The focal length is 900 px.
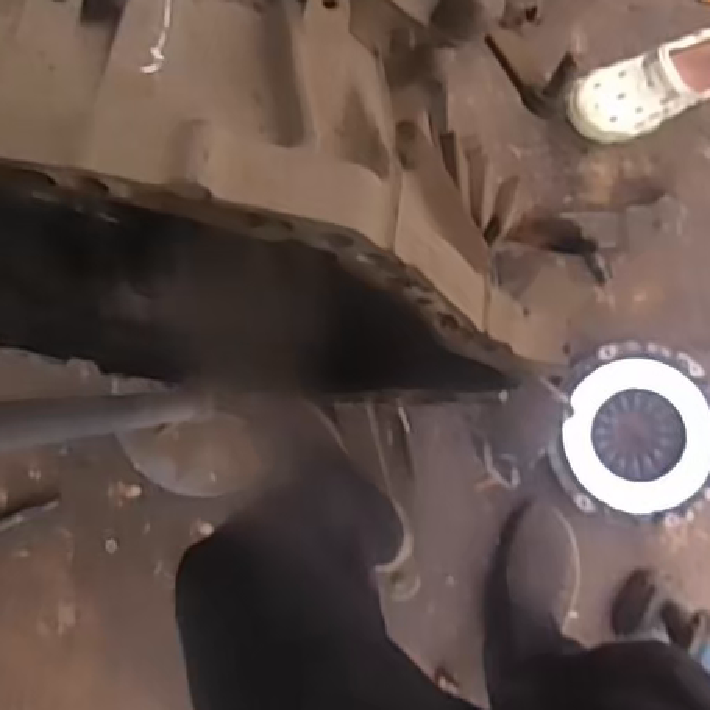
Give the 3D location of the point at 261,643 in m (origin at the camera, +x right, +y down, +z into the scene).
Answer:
(-0.069, 0.208, 0.700)

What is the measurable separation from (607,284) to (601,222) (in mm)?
93

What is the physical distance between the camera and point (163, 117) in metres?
0.281

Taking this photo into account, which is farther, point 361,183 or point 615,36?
point 615,36

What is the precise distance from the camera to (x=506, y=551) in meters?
1.323

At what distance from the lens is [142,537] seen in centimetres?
143.7

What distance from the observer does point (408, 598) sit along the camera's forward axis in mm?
1302

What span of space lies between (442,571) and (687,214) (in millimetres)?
628

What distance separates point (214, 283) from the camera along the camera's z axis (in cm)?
59.8

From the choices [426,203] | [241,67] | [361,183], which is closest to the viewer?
[361,183]

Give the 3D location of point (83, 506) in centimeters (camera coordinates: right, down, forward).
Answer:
(-41.9, 22.7, 143.7)

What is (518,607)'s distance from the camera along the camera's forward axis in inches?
50.71

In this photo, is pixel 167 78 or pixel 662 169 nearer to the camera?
pixel 167 78

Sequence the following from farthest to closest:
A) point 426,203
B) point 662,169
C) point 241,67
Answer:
point 662,169 → point 426,203 → point 241,67

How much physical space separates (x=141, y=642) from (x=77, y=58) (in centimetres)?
128.2

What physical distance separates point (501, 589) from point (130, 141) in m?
1.142

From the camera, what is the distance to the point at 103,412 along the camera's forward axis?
141.4 centimetres

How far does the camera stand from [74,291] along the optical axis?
55.6cm

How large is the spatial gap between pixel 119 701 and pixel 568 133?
3.613 ft

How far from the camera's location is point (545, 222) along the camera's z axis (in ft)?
1.484

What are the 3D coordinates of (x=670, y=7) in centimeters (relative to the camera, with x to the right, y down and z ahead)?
(48.3, -53.3, 133.0)

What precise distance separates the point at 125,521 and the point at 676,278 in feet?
2.977
